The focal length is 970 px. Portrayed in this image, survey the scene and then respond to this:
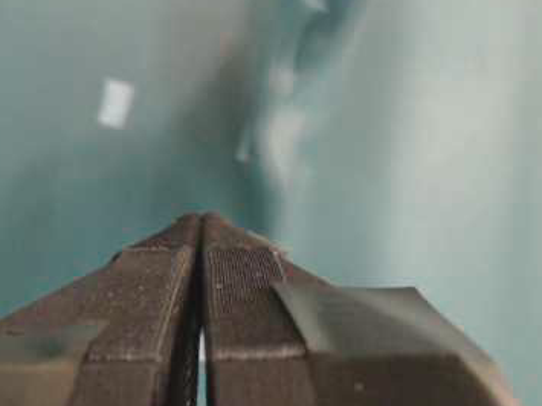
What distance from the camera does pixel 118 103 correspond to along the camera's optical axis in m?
0.337

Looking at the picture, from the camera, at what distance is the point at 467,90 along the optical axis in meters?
0.374

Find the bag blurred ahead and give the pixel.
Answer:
[306,6]

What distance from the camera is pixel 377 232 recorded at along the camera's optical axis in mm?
333

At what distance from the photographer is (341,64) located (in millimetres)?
366

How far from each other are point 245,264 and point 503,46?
29.3 cm

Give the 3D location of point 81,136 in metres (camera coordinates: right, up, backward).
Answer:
(-0.064, 0.022, -0.326)

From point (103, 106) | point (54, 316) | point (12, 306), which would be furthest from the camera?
point (103, 106)

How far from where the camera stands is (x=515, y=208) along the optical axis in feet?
1.149

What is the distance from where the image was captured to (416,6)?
390 mm

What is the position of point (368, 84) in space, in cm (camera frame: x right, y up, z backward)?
(3.6, 4.4, -36.5)

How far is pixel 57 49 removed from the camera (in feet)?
1.123

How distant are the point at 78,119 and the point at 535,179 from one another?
0.166m

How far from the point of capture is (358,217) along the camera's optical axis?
0.334 metres

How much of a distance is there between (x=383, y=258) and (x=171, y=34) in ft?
0.373

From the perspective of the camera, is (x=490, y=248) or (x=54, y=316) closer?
(x=54, y=316)

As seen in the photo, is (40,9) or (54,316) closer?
(54,316)

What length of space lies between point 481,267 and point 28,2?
18.7 cm
